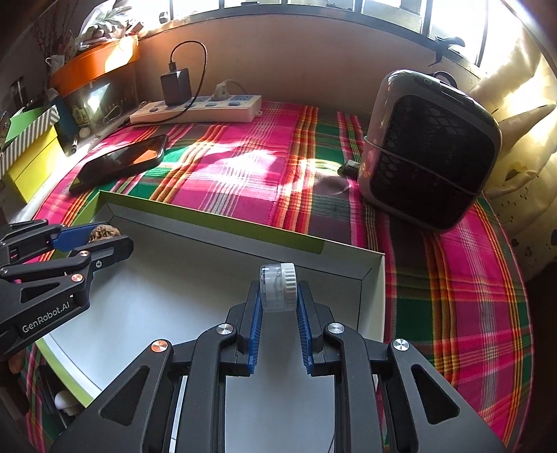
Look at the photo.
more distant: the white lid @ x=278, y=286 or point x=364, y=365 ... the white lid @ x=278, y=286
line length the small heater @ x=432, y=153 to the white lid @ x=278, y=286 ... 145 mm
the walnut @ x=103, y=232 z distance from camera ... 123 mm
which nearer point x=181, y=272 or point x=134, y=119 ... point x=181, y=272
